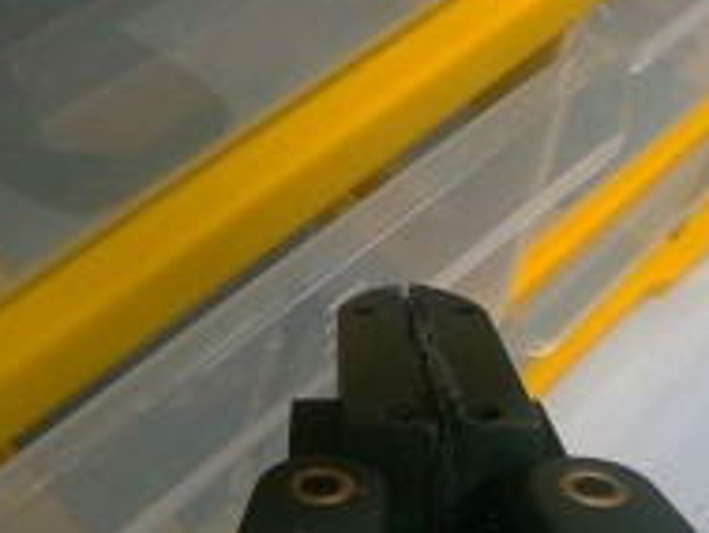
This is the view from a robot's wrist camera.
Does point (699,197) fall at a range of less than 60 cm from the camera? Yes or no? Yes
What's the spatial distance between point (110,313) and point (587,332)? approx 24.5 cm
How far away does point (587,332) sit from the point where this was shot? Estimated at 30.4 cm.
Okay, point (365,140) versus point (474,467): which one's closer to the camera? Point (474,467) is nearer.
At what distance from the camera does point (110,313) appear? I'd say 8.7 cm.
